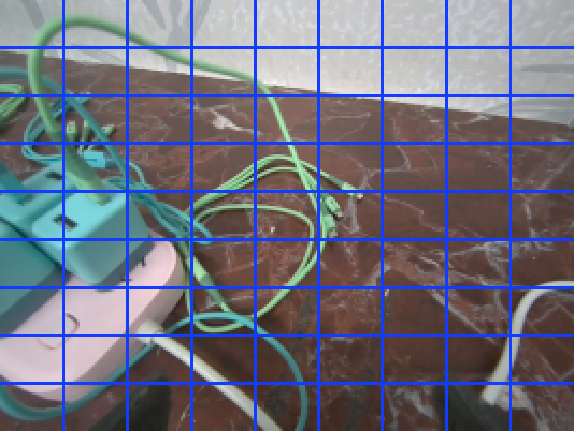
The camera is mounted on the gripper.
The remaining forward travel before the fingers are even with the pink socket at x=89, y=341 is 43 mm.
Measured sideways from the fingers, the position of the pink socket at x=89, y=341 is 109 mm to the left.
